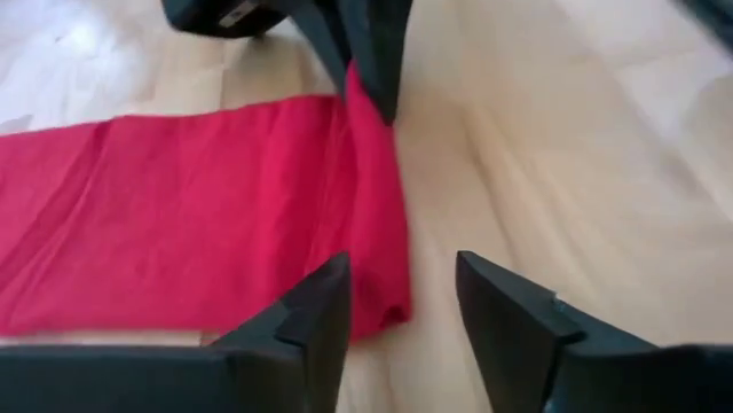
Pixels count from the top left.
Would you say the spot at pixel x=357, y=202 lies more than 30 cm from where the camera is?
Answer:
No.
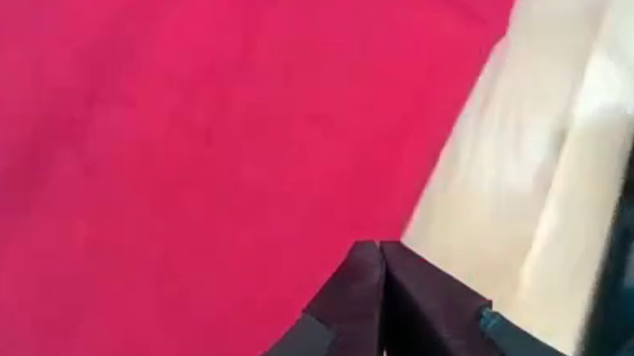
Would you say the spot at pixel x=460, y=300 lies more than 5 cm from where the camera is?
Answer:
Yes.
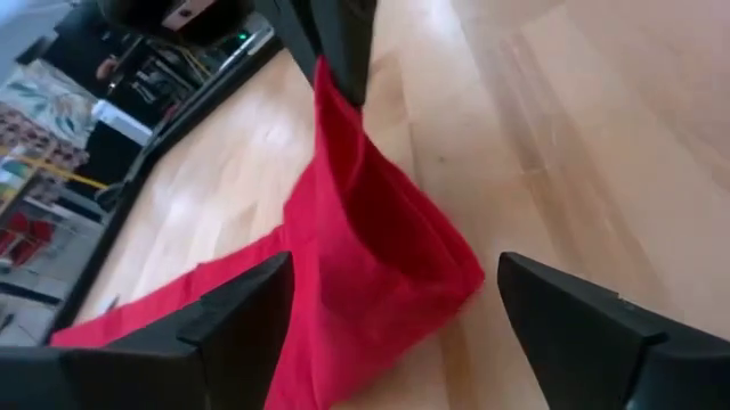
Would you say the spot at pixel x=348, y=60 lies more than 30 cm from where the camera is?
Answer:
No.
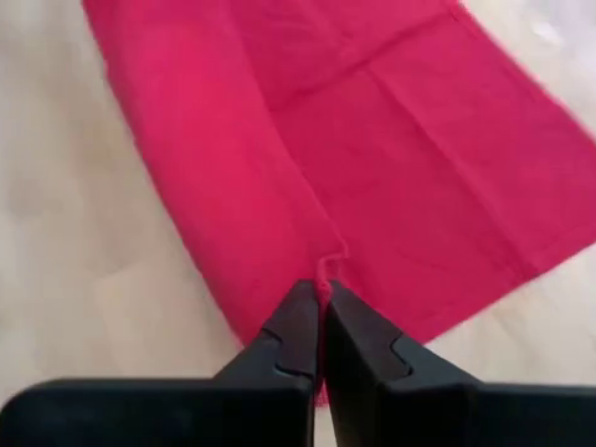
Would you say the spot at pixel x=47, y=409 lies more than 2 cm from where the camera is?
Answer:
Yes.
